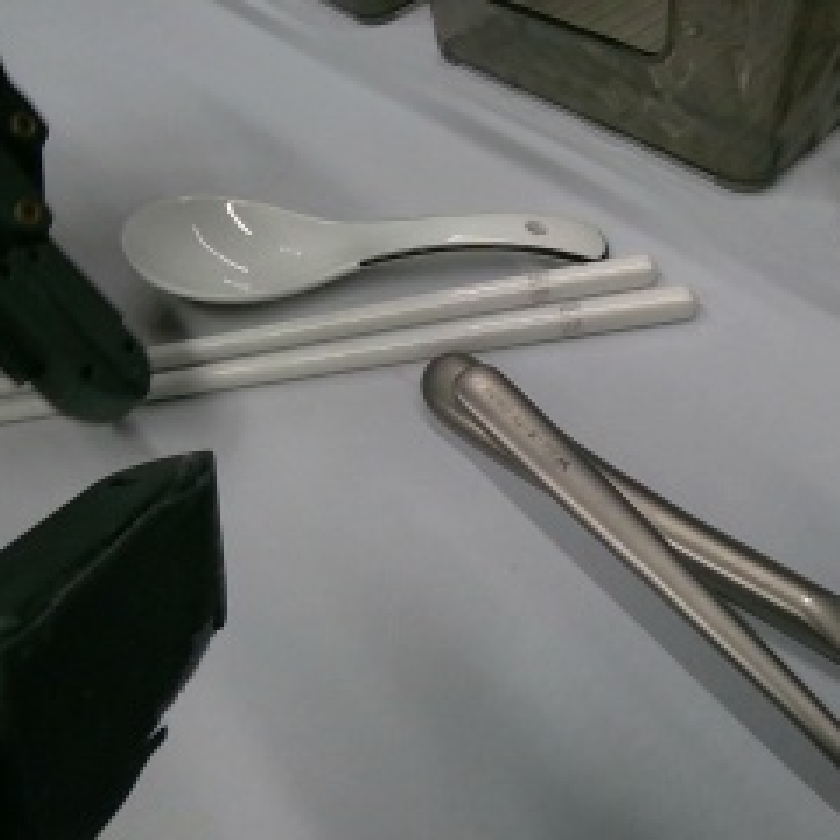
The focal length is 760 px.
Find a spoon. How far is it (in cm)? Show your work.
Position in the image: (222, 250)
Edges: (127, 250), (607, 250)
Size in pixels = 607 - 127 = 480 px
Real size ≈ 13.6 cm
Distance = focal length · real size / size in pixels = 760 · 13.6 / 480 = 21.5 cm
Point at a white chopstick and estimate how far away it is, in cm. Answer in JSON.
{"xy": [649, 306], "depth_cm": 19.8}
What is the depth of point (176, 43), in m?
0.331
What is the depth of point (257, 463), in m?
0.186
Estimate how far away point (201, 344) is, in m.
0.213
